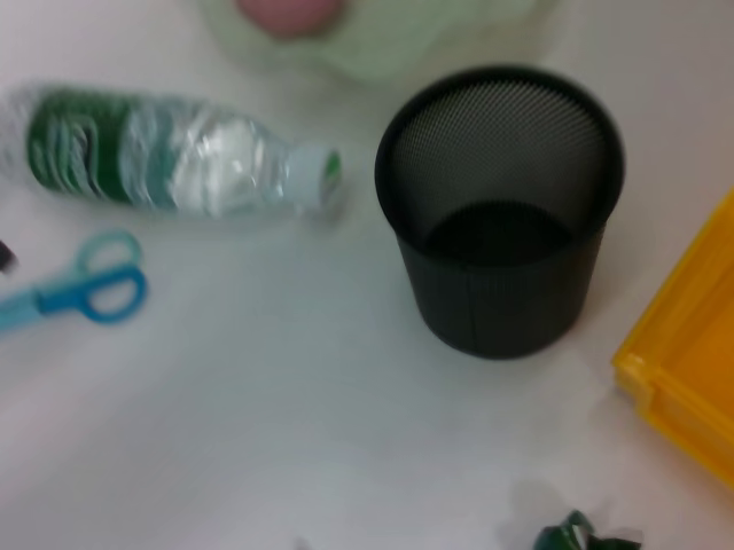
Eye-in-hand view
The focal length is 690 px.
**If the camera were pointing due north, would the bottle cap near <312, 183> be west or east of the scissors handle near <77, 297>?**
east

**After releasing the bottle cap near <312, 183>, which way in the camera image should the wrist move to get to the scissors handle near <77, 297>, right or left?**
left

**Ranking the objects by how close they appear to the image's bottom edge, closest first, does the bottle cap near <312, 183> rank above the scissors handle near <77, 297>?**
no

